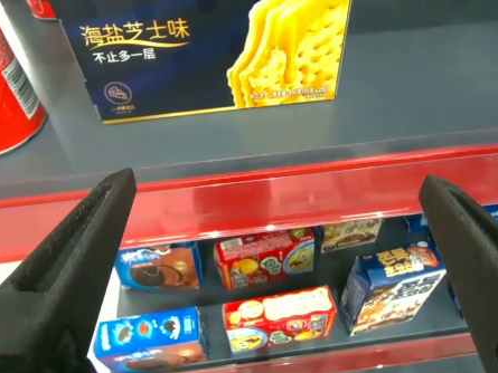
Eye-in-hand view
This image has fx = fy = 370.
The chocolate box at <269, 322> — how long is it? Round it. Tell me briefly. Answer: About 0.14 meters.
Estimate the camera's range to the chocolate box at <269, 322>. Round it. Tell me briefly. Answer: The depth is 0.46 meters.
